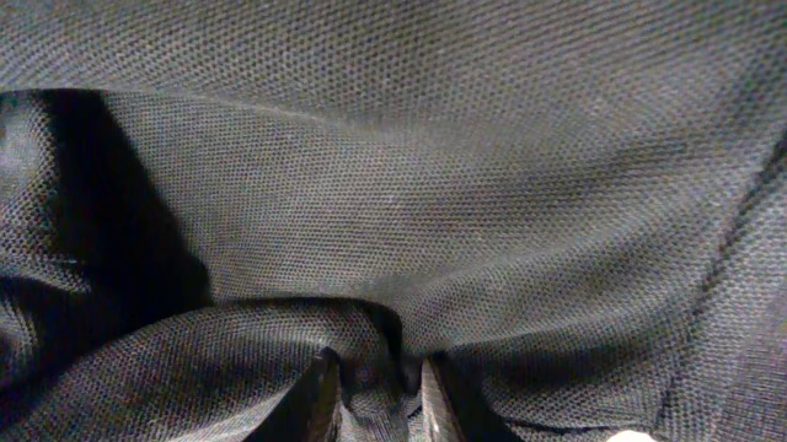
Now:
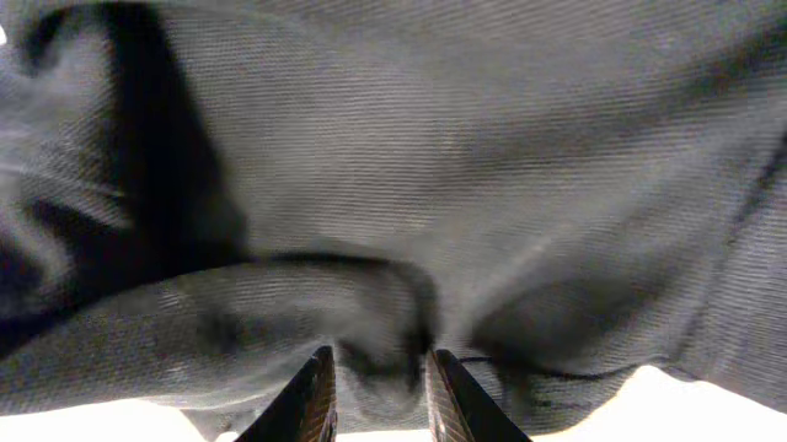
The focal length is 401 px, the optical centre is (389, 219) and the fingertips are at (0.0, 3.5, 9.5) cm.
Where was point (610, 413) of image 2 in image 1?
out of view
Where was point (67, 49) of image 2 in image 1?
[8, 126]
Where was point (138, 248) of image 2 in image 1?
[99, 310]
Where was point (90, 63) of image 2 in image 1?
[29, 137]
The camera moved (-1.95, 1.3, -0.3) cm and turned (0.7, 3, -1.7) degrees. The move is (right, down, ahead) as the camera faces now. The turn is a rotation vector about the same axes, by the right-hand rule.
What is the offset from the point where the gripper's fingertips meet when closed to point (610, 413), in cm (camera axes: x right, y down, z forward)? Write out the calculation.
Match in image 1: out of view, so can't triangulate
Depth by eye ≈ 10.7 cm
Right of the camera = (x − centre x) × depth / focal length = (610 − 389) × 10.7 / 401 = 5.9 cm
Down from the camera = (y − centre y) × depth / focal length = (413 − 219) × 10.7 / 401 = 5.2 cm
Offset = (right, down, depth) − fingertips = (5.9, 5.2, 10.7) − (0.0, 3.5, 9.5) = (5.9, 1.7, 1.2) cm
Between the fingers? no
